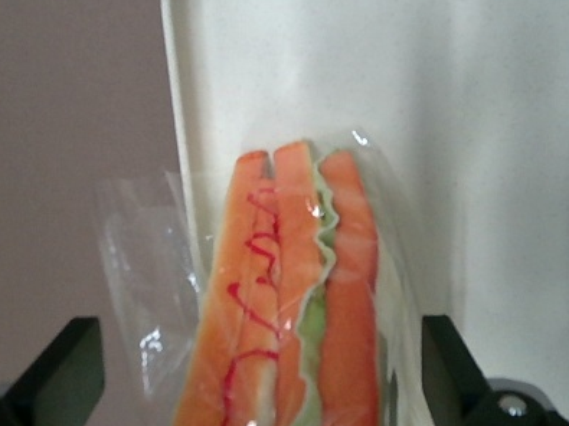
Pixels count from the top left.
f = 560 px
> In the picture from the camera on the wrist, what's the up/down difference between the sandwich at (288,318) and the gripper's direction line?
up: 1cm
